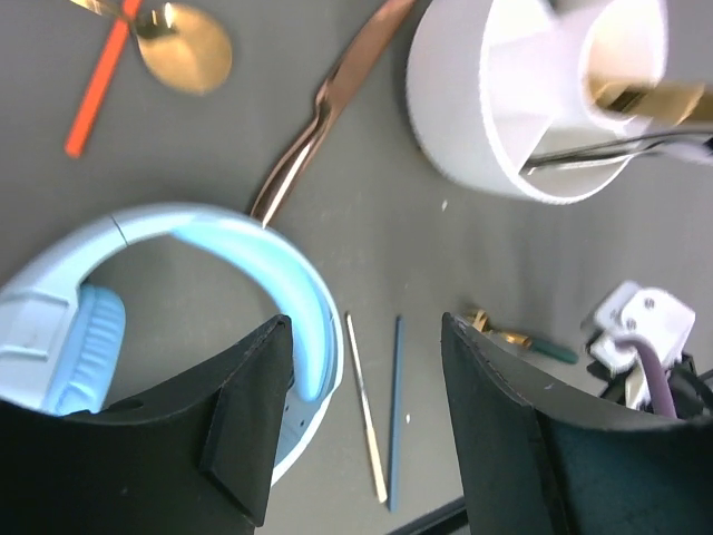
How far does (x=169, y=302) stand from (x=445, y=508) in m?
0.345

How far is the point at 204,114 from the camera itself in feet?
0.820

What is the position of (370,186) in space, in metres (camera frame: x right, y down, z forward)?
(0.006, -0.058, 0.309)

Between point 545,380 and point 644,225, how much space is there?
18.35 inches

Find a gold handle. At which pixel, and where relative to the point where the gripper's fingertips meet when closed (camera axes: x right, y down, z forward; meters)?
[657,103], offset (0.151, -0.104, 0.072)

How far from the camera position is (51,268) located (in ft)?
0.611

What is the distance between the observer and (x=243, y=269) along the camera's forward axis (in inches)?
9.88

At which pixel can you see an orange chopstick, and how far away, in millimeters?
(98, 84), 220 millimeters

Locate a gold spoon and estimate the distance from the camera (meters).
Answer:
[184,50], 0.217 meters

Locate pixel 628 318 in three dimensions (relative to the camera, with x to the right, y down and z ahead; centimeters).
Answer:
(16.5, 3.1, 26.6)

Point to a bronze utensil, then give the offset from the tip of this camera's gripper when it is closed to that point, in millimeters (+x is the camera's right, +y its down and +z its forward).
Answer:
(323, 112), offset (-26, -119, 129)

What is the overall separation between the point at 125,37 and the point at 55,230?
0.354ft

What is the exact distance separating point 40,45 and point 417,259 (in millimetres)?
260

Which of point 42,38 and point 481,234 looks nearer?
point 42,38

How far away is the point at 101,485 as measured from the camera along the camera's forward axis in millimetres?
50

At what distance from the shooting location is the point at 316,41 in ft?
0.878

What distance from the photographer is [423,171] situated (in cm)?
32.6

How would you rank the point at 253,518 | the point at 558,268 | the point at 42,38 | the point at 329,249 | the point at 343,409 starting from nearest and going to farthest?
1. the point at 253,518
2. the point at 42,38
3. the point at 329,249
4. the point at 343,409
5. the point at 558,268

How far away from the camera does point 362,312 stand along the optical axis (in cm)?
33.2

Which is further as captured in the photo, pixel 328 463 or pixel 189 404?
pixel 328 463

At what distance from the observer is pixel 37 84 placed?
0.699 feet

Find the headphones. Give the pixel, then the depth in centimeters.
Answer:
(223, 245), 23.3 centimeters

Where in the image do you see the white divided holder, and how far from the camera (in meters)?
(457, 112), 0.241 meters
